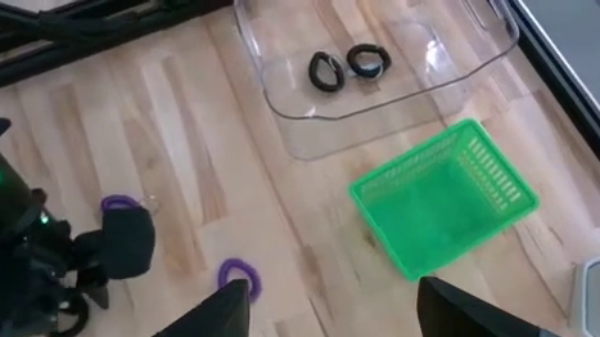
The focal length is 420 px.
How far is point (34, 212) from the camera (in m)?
0.310
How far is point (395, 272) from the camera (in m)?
0.442
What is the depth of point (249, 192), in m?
0.476
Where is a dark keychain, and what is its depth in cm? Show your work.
Location: (320, 58)
Edge pixels: (308, 72), (343, 72)
Size in pixels = 343 - 308 = 35 px
Physical size ≈ 4.2 cm
Depth = focal length * physical size / size in pixels = 420 * 4.2 / 35 = 50.4 cm
